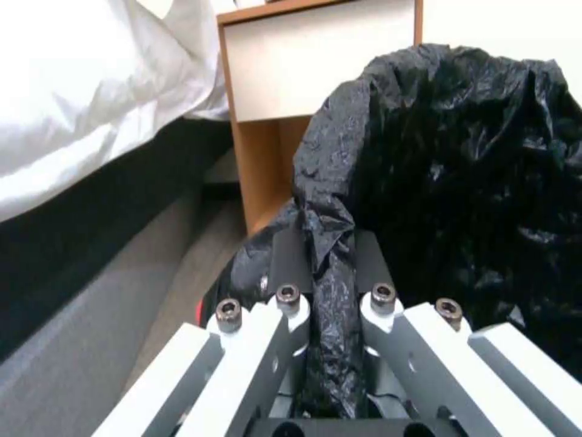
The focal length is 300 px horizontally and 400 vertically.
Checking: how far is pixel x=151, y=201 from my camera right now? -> 54.5cm
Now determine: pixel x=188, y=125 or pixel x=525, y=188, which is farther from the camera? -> Pixel x=188, y=125
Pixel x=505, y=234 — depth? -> 19.9cm
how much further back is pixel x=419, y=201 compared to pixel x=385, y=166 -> 3.2cm
